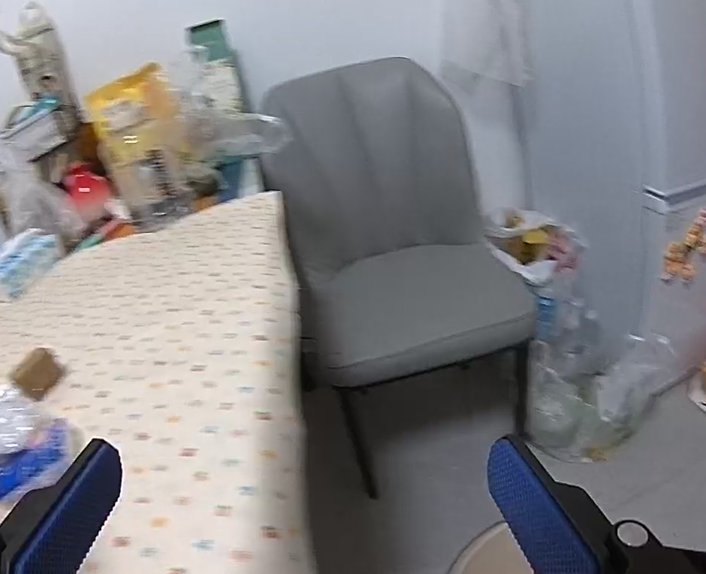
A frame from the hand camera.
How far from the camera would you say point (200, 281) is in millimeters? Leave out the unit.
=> 487
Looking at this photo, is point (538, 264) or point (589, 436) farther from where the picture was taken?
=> point (538, 264)
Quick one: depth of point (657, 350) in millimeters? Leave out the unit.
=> 819
